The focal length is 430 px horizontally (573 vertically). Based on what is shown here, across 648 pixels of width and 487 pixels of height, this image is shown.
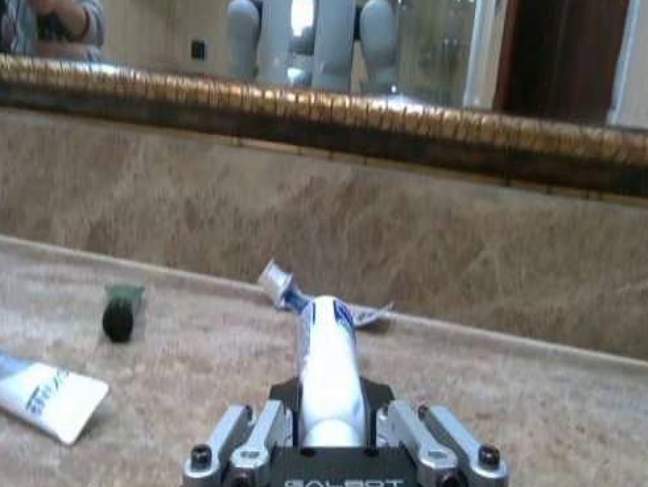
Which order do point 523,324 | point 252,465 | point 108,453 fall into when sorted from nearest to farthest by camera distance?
point 252,465, point 108,453, point 523,324

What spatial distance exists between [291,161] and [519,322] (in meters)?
0.290

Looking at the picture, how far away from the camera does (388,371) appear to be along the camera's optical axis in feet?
1.224

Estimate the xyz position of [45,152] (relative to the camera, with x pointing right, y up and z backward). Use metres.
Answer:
(-0.355, 0.087, -0.534)

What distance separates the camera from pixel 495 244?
1.571 ft

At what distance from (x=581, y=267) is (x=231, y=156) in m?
0.398

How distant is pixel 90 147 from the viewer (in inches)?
20.67

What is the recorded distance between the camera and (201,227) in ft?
1.697

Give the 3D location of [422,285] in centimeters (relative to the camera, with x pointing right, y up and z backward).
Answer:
(11.2, -3.6, -49.2)

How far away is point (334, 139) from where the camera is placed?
48.7 centimetres

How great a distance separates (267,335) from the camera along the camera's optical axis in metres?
0.400

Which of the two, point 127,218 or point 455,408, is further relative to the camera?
point 127,218

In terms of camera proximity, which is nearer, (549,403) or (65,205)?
(549,403)

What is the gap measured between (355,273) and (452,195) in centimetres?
12.4

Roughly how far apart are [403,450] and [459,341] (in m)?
0.331

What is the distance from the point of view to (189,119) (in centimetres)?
50.5

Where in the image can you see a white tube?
(327,360)

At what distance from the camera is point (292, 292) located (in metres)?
0.478
